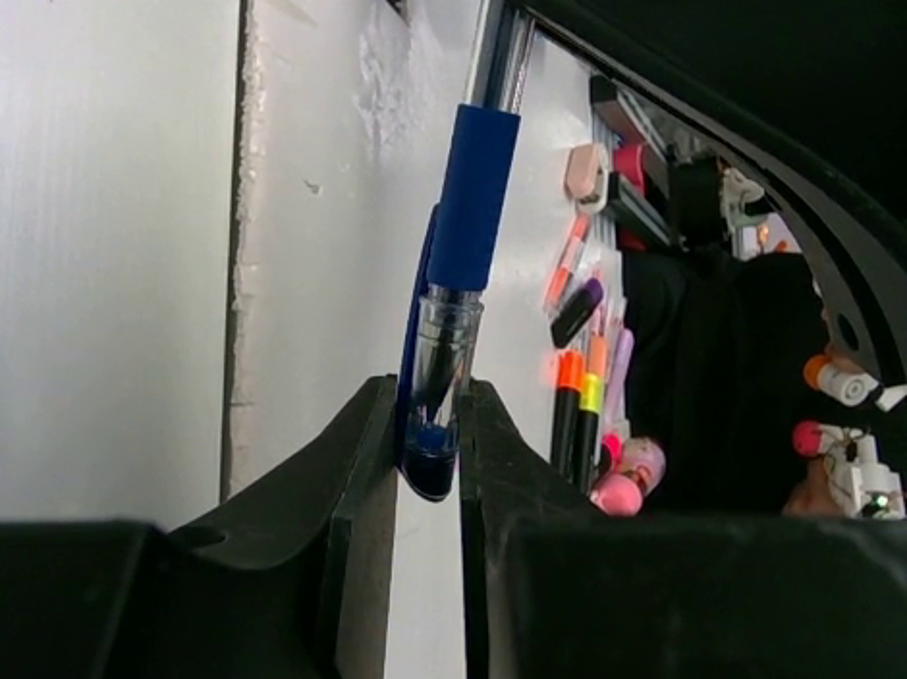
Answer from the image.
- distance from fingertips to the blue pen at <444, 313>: 1.3 inches
